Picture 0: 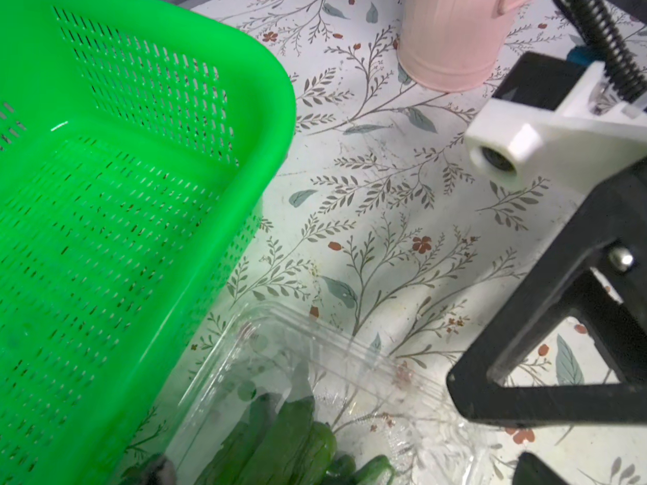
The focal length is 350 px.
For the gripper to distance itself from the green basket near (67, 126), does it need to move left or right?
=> Right
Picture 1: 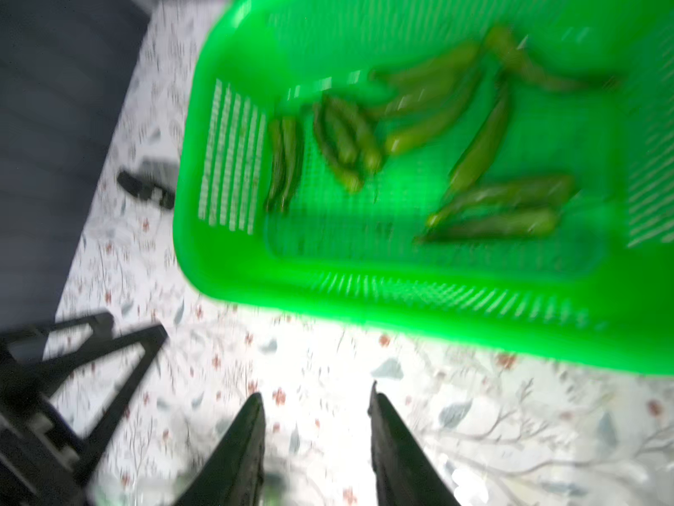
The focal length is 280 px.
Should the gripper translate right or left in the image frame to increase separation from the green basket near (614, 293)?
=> Left
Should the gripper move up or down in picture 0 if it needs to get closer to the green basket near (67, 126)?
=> Up
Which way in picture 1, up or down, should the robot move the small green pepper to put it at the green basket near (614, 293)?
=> Down
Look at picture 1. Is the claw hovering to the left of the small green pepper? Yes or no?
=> Yes
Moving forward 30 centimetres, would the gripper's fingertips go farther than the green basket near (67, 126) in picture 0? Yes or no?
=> Yes
